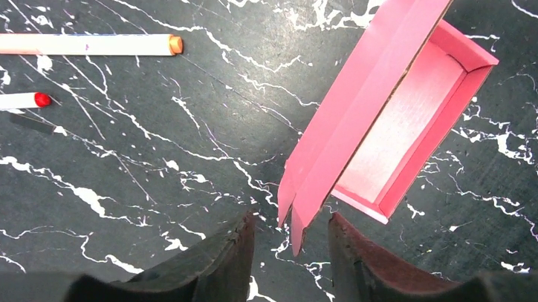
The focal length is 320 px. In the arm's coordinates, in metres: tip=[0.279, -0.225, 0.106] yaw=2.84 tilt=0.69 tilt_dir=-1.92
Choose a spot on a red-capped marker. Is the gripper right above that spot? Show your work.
Red-capped marker: pixel (30, 100)
Where the gripper would land: (287, 178)
Offset right in the picture ≈ -0.174 m
Offset up in the picture ≈ 0.057 m
Picture right, in the arm's axes = (cos(yaw), sin(yaw)) = (cos(2.84), sin(2.84)) = (-0.955, 0.297)
Picture up, in the arm's axes = (-sin(yaw), cos(yaw)) = (-0.297, -0.955)
Move = offset right × picture right + offset up × picture up = -0.174 × (-0.955, 0.297) + 0.057 × (-0.297, -0.955) = (0.149, -0.106) m
New position = tip + move = (0.279, -0.225) + (0.149, -0.106) = (0.428, -0.331) m
Length of the move = √(0.149² + (-0.106)²) = 0.183 m
Lined up (within 0.02 m)? 0.183 ≥ 0.02, so no
